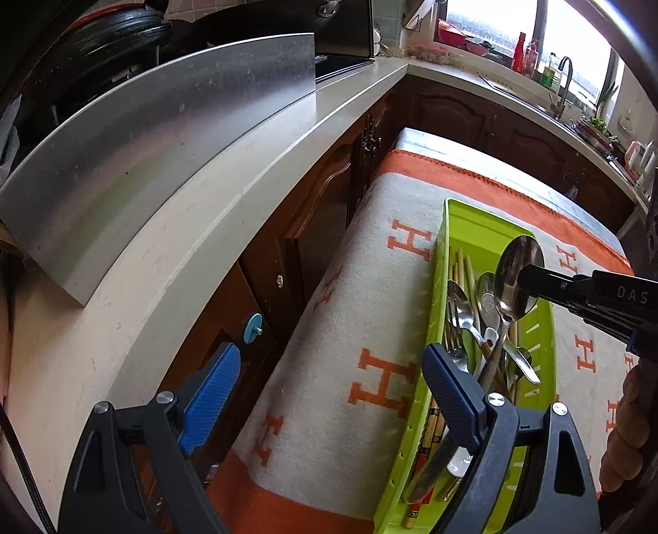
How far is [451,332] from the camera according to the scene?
0.181 metres

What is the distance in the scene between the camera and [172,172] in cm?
13.8

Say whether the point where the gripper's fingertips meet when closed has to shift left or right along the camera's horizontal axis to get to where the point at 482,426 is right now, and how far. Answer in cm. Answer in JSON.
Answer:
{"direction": "right", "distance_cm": 4.9}

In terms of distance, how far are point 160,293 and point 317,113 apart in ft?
0.730

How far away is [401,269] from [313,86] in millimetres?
262

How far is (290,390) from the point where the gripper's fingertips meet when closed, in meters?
0.072

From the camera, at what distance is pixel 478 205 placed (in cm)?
29.3

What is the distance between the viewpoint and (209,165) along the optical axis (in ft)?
0.536

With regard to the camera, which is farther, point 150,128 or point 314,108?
point 314,108

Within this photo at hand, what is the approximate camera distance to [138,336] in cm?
9.3

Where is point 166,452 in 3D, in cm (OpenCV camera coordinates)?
(-4.3, 4.7, 4.6)

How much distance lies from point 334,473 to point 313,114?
0.311 meters

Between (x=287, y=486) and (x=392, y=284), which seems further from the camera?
(x=392, y=284)

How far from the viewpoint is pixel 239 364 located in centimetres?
11.1

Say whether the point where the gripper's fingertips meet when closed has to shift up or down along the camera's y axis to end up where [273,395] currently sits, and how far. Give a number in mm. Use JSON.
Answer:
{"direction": "down", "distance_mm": 58}

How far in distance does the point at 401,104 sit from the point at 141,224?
0.864 meters

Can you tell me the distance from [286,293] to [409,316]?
0.178m

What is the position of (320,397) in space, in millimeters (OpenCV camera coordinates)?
(-5, 85, 169)

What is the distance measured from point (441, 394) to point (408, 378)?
97mm

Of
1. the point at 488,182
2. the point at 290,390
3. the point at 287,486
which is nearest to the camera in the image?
the point at 287,486

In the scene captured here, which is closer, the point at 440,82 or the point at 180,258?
the point at 180,258

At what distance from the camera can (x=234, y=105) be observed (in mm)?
163

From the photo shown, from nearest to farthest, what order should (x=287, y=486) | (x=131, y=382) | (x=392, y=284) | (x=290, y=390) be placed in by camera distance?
1. (x=131, y=382)
2. (x=287, y=486)
3. (x=290, y=390)
4. (x=392, y=284)

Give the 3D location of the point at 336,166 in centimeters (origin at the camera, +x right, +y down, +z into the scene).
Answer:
(1.4, -17.9, 37.5)

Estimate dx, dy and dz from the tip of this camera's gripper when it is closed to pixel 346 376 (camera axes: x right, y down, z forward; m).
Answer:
(0.014, 0.037, 0.047)

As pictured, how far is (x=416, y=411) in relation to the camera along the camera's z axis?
0.448 feet

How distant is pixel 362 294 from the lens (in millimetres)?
216
